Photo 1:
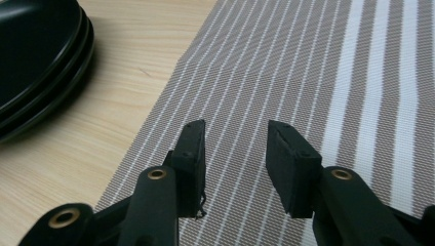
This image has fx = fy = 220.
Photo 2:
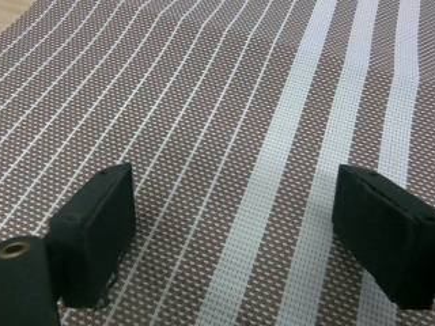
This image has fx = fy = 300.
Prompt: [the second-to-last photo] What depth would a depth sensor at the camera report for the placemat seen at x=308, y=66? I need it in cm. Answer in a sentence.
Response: Relative to the camera, the placemat seen at x=308, y=66 sits at a depth of 20.3 cm.

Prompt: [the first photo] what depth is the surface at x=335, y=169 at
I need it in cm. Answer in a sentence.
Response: Seen from the camera, the surface at x=335, y=169 lies at a depth of 7.1 cm.

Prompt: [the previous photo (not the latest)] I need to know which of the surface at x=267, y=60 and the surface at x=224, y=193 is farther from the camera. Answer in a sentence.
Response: Seen from the camera, of the surface at x=267, y=60 and the surface at x=224, y=193 the further one is the surface at x=267, y=60.

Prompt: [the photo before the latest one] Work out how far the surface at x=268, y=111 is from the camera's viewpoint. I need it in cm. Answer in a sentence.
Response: The scene depth at the surface at x=268, y=111 is 18.9 cm.

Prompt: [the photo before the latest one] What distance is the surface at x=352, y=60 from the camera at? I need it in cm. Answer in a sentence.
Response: The surface at x=352, y=60 is at a depth of 19.7 cm.

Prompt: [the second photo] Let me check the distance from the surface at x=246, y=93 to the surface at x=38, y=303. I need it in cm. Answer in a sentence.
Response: From the surface at x=246, y=93 to the surface at x=38, y=303 it is 11.4 cm.

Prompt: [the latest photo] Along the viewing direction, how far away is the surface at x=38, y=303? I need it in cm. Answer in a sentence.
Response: The picture puts the surface at x=38, y=303 at a depth of 4.5 cm.

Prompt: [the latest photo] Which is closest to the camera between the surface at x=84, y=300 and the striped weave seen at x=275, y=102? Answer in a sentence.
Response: Depth-wise, of the surface at x=84, y=300 and the striped weave seen at x=275, y=102, the nearer is the surface at x=84, y=300.

